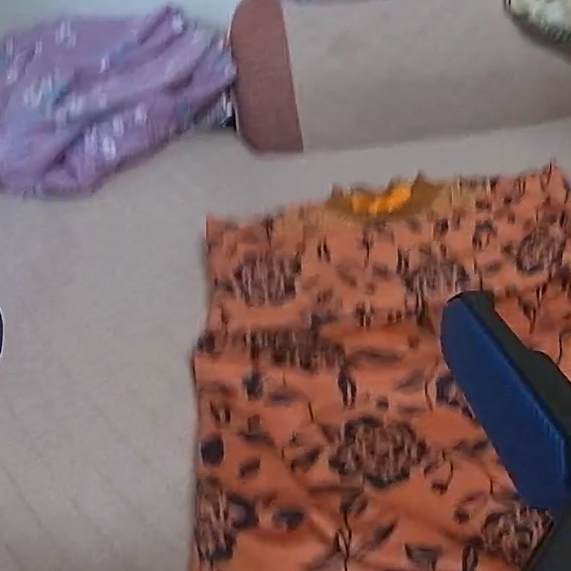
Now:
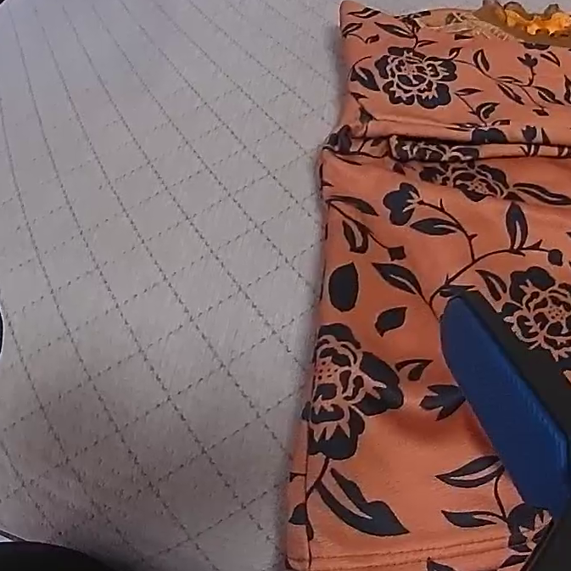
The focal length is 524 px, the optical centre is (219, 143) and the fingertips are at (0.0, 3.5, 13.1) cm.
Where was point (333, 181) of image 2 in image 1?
[201, 376]
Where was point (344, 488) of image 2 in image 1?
out of view
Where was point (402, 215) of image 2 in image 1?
[256, 392]
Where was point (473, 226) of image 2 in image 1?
[312, 392]
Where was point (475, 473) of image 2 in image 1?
[326, 564]
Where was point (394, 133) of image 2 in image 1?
[248, 330]
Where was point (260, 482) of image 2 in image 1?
out of view
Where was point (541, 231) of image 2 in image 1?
[370, 386]
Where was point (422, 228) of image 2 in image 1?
[273, 400]
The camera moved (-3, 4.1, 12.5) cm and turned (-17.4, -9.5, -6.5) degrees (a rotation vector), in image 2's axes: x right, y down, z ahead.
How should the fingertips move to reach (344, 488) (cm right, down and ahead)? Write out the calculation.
Same point in image 1: out of view, so can't triangulate
Estimated depth ≈ 19.5 cm
Right of the camera ≈ 5.7 cm
Down from the camera ≈ 15.7 cm
Offset = (right, down, depth) - fingertips = (5.7, 15.7, 19.5) - (0.0, 3.5, 13.1) = (5.7, 12.2, 6.4) cm
Would closing now pinch that exact spot? no
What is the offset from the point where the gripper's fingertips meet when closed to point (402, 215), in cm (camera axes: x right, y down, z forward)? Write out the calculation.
Same point in image 1: (256, 392)
Lens distortion: too large to triangulate
Estimated depth ≈ 31.1 cm
Right of the camera ≈ 11.5 cm
Down from the camera ≈ 4.5 cm
Offset = (right, down, depth) - fingertips = (11.5, 4.5, 31.1) - (0.0, 3.5, 13.1) = (11.5, 1.0, 18.0) cm
Would closing now pinch that exact spot? no
